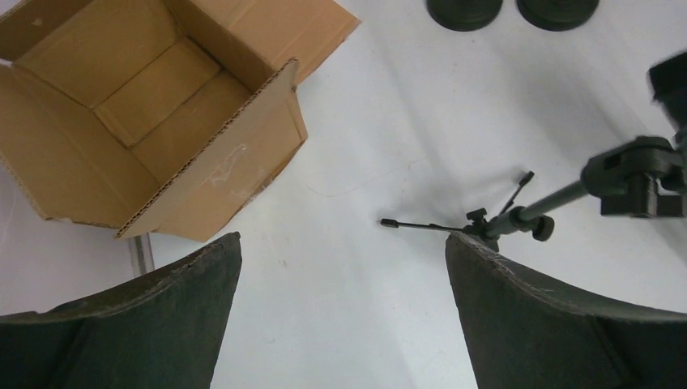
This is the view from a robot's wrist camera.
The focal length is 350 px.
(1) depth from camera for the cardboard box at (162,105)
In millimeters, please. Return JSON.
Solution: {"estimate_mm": 514}
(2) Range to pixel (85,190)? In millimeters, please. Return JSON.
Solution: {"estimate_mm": 310}
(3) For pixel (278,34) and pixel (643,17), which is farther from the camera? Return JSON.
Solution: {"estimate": "pixel (643,17)"}
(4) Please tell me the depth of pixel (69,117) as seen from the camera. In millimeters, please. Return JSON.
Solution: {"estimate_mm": 429}
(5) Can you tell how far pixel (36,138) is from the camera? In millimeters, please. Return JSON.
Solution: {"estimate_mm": 319}
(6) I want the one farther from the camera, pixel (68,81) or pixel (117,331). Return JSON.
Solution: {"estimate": "pixel (68,81)"}
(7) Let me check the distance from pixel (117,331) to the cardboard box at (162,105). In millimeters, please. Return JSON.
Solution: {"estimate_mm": 525}
